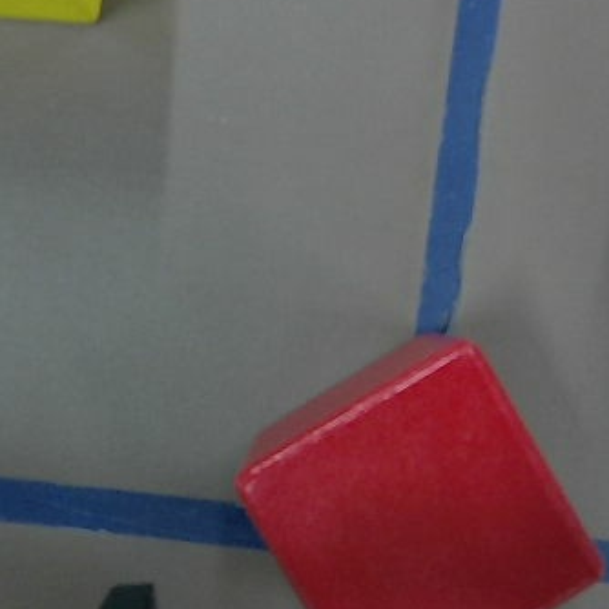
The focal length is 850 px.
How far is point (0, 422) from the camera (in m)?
0.19
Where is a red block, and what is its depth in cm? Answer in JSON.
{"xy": [418, 522], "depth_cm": 14.6}
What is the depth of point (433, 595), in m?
0.15
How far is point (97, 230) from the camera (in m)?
0.19
